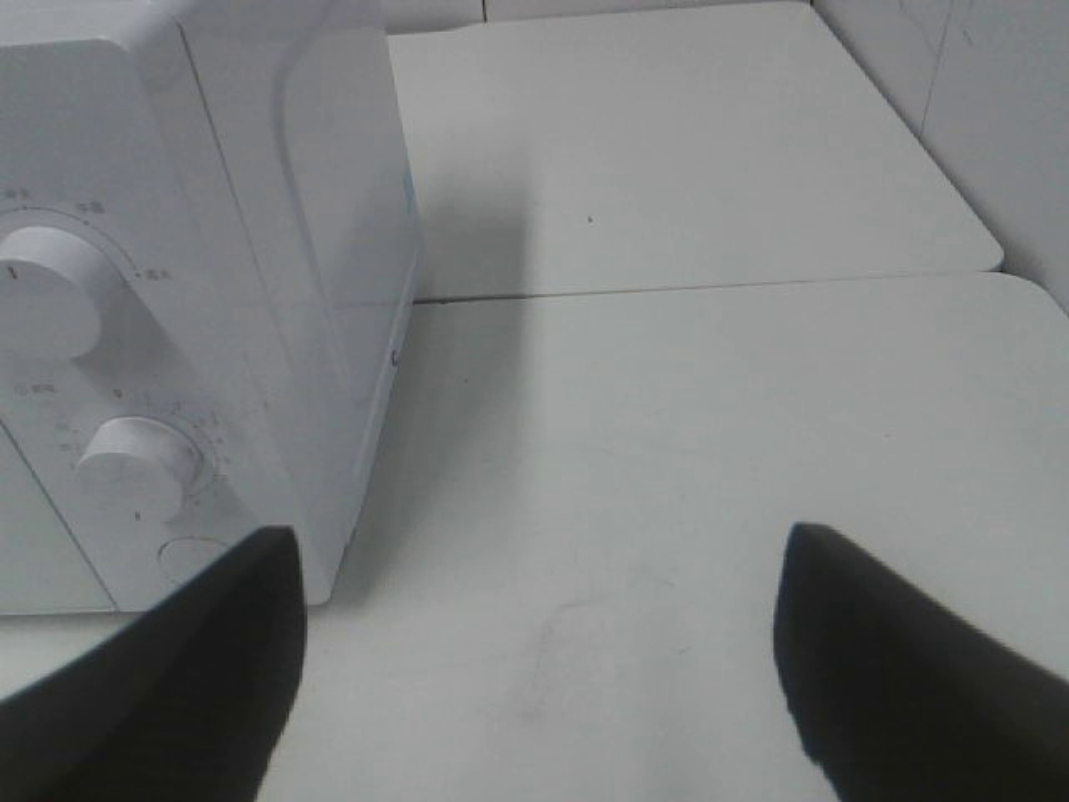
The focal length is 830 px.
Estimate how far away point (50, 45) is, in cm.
21.2
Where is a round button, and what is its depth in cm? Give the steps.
Location: (60, 284)
Edge pixels: (62, 231), (62, 358)
Size in pixels = 358 - 231 = 127 px
True size ~ 3.8 cm
Distance = focal length * true size / size in pixels = 830 * 3.8 / 127 = 24.8 cm
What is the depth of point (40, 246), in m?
0.239
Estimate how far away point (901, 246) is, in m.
0.577
